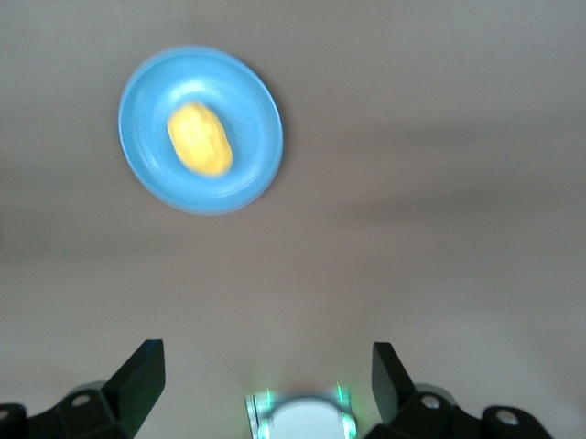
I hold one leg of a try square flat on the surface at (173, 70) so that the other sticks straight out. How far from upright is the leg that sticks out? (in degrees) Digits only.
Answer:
19
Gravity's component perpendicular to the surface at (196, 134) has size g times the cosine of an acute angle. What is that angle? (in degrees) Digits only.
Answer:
7
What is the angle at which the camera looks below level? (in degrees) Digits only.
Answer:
66
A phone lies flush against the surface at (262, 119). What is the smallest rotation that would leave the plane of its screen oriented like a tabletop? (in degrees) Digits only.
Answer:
10
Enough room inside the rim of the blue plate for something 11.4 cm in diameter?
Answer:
Yes.
